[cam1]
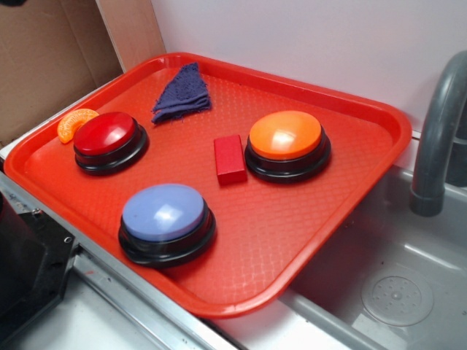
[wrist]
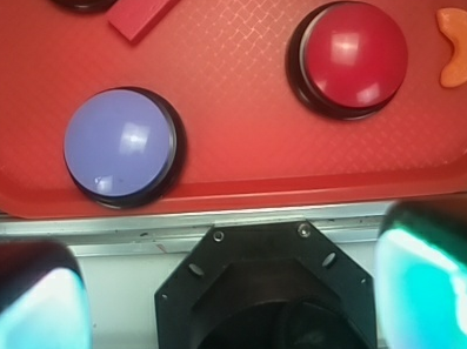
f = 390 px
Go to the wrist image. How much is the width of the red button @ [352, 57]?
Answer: 7.6 cm
